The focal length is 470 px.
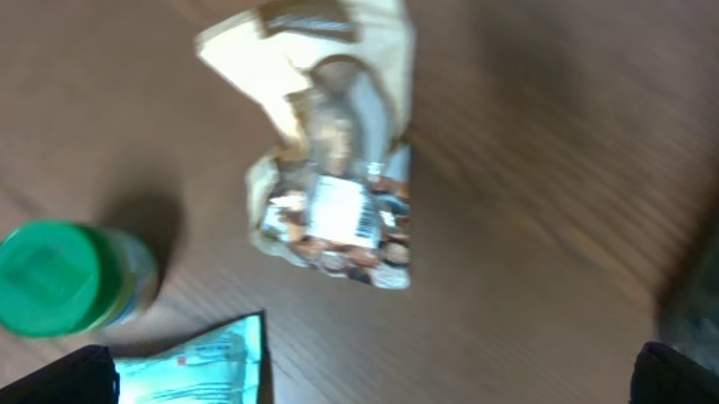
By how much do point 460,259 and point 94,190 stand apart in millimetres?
273

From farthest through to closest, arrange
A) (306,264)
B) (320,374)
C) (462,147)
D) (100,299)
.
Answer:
(462,147), (320,374), (306,264), (100,299)

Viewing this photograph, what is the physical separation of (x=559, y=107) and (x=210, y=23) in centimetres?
27.5

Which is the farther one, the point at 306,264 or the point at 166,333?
the point at 166,333

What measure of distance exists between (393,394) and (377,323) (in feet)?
0.161

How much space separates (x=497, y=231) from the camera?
0.337 meters

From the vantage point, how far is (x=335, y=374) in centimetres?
31.7

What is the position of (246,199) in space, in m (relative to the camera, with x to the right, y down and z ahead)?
(-0.084, -0.002, 0.336)

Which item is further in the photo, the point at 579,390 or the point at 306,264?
the point at 579,390

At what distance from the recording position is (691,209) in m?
0.344

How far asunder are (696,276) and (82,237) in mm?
380

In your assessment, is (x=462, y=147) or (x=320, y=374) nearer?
(x=320, y=374)

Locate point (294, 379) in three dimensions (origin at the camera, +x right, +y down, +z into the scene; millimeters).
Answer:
(-45, 122, 315)

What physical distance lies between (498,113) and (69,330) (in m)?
0.315

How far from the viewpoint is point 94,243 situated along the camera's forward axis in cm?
24.9

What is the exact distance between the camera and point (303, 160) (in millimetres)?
299

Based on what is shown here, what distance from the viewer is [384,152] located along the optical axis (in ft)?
1.090

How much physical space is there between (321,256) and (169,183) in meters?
0.130

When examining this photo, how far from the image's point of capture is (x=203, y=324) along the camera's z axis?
1.049 ft

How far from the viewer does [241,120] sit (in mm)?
346

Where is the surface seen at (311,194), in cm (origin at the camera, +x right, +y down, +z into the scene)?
(-3.1, -0.4, 29.5)

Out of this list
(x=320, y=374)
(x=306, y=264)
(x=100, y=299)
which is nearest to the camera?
(x=100, y=299)

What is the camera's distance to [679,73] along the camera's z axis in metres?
0.361
